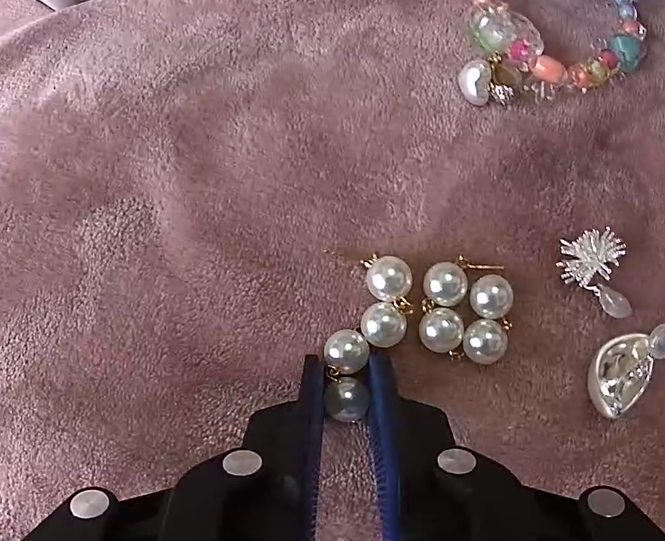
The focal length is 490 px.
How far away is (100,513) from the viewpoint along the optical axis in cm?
6.4

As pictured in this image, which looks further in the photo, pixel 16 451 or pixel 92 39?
pixel 92 39

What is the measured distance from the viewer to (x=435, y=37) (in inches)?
5.58

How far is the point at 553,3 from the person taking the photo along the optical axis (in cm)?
14.3

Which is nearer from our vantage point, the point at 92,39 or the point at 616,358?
the point at 616,358

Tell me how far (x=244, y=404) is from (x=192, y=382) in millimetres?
14

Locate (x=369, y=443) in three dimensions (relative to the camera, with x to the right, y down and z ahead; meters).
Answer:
(0.009, 0.042, 0.113)

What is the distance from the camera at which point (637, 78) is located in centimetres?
13.5

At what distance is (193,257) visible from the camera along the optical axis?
125mm

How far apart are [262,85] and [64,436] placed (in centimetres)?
11.5

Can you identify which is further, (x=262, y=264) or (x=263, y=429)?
(x=262, y=264)

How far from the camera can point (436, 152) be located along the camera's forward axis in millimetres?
134

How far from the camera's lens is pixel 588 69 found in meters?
0.134

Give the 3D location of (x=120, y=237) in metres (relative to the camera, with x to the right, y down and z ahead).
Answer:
(-0.058, -0.009, 0.126)

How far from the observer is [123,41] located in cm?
14.6

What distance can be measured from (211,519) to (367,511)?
5.4 centimetres

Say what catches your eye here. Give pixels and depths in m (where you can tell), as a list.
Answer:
- bracelet (548, 33)
- silver spiky brooch (592, 264): 0.124 m
- pink plush blanket (94, 193): 0.129 m
- silver shell-shaped earring (623, 376): 0.113 m

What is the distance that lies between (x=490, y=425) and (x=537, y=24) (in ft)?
0.424
